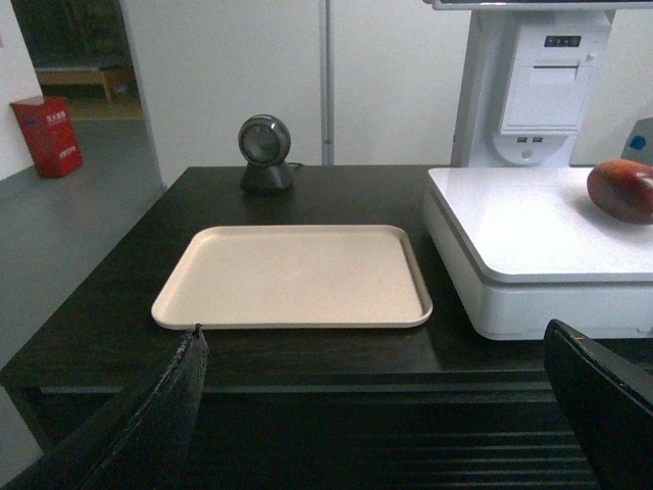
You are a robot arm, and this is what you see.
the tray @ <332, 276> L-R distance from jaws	12 mm to the left
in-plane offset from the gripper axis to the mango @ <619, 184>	288 mm to the right / 84 mm down
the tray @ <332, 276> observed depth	511 mm
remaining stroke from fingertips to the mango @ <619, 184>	325 mm
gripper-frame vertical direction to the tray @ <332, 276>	down
